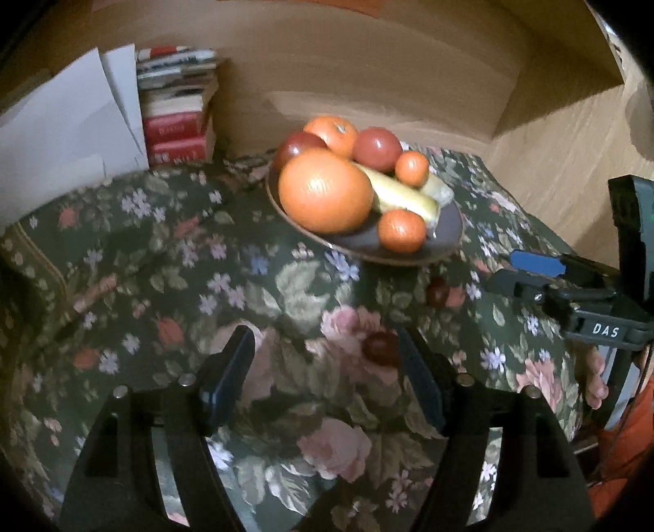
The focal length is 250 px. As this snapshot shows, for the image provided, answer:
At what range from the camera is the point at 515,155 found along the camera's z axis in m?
0.348

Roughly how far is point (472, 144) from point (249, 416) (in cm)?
54.9

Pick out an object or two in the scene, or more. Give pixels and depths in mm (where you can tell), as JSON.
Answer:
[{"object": "orange sleeve", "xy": [625, 435]}, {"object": "brown plate", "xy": [447, 242], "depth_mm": 201}]

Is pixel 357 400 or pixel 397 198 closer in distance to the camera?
pixel 357 400

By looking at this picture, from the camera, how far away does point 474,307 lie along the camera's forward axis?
0.177m

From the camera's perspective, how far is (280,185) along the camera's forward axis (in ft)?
0.534

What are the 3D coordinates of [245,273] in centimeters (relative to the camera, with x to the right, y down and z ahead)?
(-5.5, 0.6, 16.5)

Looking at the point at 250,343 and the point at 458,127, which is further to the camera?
the point at 458,127

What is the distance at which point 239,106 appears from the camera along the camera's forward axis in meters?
0.269

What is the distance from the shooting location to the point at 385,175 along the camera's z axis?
0.211 metres

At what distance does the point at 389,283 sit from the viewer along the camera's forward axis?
0.182 metres

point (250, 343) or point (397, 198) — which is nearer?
point (250, 343)

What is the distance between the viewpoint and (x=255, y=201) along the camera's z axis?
208 mm

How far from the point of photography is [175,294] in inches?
5.61

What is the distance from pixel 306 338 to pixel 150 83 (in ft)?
0.792

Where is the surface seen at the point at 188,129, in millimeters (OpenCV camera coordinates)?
(-133, -129, 189)

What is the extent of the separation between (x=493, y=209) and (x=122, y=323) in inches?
16.67

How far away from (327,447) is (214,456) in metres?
0.053
